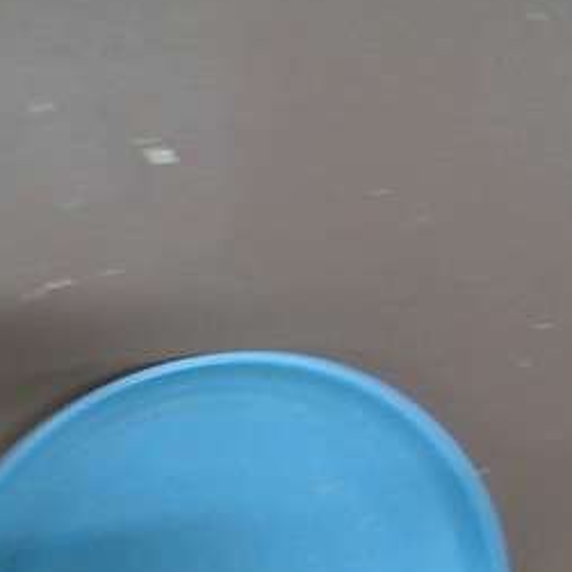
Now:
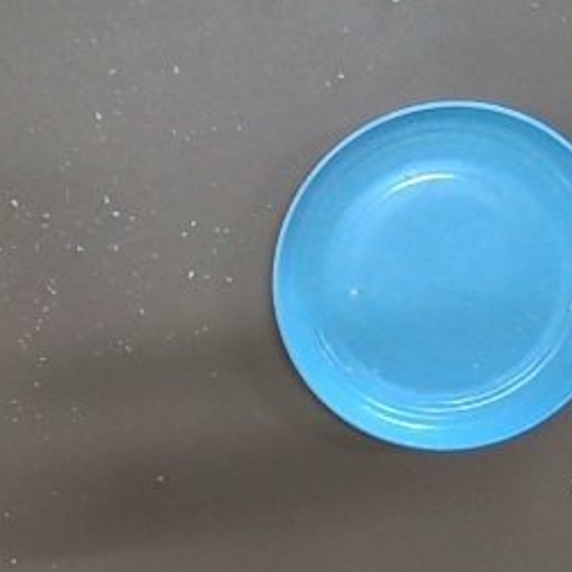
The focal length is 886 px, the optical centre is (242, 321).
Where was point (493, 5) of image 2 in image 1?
[317, 186]
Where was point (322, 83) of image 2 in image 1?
[26, 291]
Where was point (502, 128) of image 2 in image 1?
[328, 391]
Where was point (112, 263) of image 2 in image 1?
out of view
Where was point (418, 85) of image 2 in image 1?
[192, 305]
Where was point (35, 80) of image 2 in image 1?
out of view
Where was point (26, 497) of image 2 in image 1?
out of view
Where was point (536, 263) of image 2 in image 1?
out of view
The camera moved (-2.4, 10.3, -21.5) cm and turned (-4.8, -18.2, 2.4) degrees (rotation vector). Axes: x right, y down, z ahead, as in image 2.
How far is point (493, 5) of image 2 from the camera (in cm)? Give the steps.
Same point in image 1: (317, 186)
Lens distortion: small
Corrected for the turn = (317, 186) rotated by (4.8, 18.2, -2.4) degrees = (615, 84)
Shift in x = 615 - 493 = 122 px
Pixels from centre = 615 - 242 = 373 px
Depth = (focal length * move right - pixels from centre * move ahead) / shift = (886 * (-2.4) - 373 * (-21.5)) / 122 = (-2126.4 - (-8019.5)) / 122 = 5893.1 / 122 = 48.3 cm
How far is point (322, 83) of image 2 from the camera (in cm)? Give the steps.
Same point in image 1: (26, 291)
Lens distortion: small
Corrected for the turn = (26, 291) rotated by (4.8, 18.2, -2.4) degrees = (309, 221)
Shift in y = 221 - 83 = 138 px
Pixels from centre = 221 - 321 = -100 px
Depth = (focal length * move down - pixels from centre * move ahead) / shift = (886 * 10.3 - (-100) * (-21.5)) / 138 = (9125.8 - 2150) / 138 = 6975.8 / 138 = 50.5 cm
